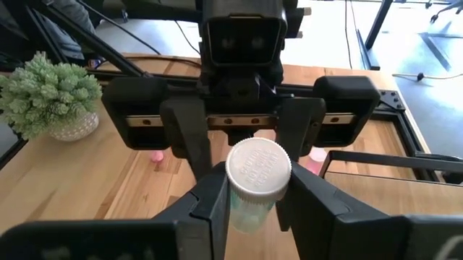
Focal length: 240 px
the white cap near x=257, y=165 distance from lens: 94mm
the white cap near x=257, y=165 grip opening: 25mm
